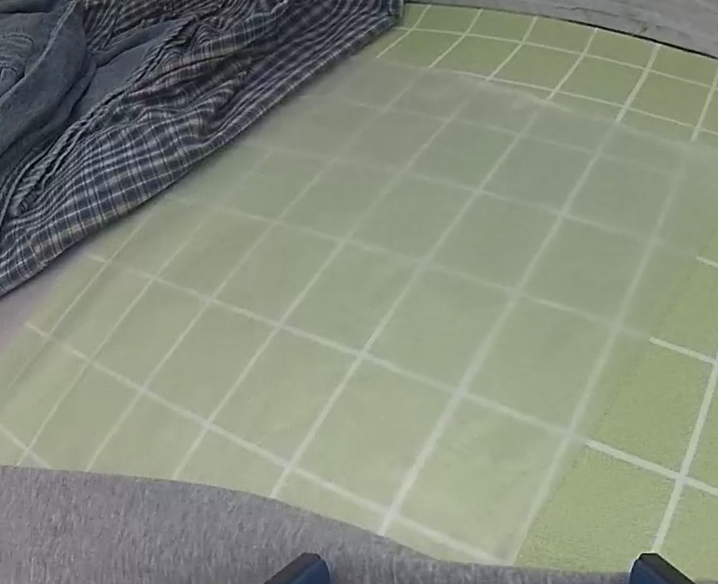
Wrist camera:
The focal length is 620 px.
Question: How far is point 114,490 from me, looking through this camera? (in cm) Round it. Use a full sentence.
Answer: From the viewpoint of this photo, point 114,490 is 21cm away.

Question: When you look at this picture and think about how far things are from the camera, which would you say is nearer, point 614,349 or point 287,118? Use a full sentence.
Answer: Between point 614,349 and point 287,118, the one that comes first in depth is point 614,349.

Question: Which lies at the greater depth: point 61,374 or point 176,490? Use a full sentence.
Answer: As for point 61,374 and point 176,490, the farther away is point 61,374.

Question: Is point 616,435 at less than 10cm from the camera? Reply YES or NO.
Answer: NO

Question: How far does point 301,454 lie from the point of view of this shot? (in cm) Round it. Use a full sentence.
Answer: In this image, the depth of point 301,454 is roughly 20cm.

